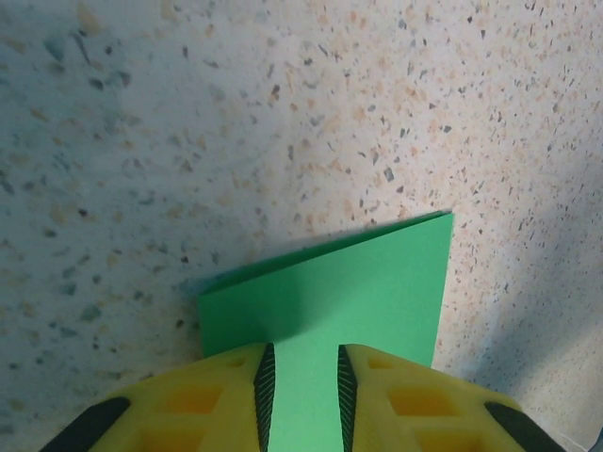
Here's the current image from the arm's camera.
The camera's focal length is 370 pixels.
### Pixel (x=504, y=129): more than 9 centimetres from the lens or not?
yes

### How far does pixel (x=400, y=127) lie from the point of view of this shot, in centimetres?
roughly 10.6 centimetres

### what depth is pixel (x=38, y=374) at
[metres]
roughly 0.070 metres

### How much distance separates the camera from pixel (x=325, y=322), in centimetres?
roughly 11.0 centimetres

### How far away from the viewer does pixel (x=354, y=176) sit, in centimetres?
roughly 10.2 centimetres

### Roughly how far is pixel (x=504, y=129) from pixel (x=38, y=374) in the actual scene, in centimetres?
roughly 15.9 centimetres

